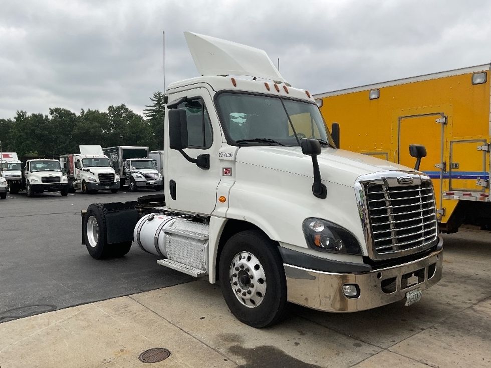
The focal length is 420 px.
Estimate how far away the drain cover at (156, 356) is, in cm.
375.8
